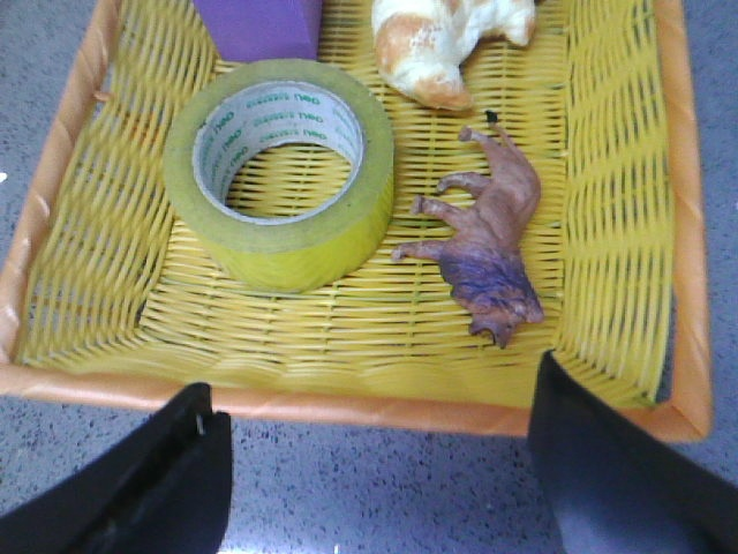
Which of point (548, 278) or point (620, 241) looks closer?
point (620, 241)

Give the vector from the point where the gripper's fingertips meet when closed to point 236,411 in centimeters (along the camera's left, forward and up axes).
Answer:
(5.2, 10.0, -2.4)

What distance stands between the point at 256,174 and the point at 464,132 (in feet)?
0.39

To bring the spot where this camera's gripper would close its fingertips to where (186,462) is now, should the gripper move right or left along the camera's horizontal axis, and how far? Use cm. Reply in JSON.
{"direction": "left", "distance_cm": 3.3}

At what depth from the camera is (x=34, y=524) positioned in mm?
69

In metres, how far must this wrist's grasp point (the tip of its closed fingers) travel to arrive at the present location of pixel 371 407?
0.10

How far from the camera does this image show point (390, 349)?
280 millimetres

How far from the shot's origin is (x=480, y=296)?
0.855 ft

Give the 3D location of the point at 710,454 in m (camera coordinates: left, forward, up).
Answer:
(-0.163, 0.269, -0.090)

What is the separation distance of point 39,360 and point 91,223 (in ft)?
0.23

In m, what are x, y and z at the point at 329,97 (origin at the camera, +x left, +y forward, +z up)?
(0.018, 0.286, 0.083)

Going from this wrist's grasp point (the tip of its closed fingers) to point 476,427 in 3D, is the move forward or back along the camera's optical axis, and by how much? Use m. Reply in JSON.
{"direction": "forward", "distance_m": 0.097}

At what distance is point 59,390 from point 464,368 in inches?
6.67

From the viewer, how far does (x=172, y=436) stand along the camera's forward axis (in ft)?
0.30

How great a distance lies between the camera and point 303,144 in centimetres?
33.5

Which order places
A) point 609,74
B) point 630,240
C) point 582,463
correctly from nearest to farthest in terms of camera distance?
point 582,463
point 630,240
point 609,74

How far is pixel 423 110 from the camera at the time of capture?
34.0 centimetres

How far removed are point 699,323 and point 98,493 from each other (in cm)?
22.4

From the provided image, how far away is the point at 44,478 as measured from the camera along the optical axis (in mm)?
274

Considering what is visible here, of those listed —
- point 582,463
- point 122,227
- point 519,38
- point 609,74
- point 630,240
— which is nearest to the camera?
point 582,463

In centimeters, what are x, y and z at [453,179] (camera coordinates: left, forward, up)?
(-4.8, 30.8, 4.6)

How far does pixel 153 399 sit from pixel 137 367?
0.03 meters

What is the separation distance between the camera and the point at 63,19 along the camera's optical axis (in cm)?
38.3

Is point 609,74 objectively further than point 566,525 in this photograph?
Yes

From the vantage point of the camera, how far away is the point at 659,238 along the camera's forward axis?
0.25 metres

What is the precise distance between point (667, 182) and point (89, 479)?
251 millimetres
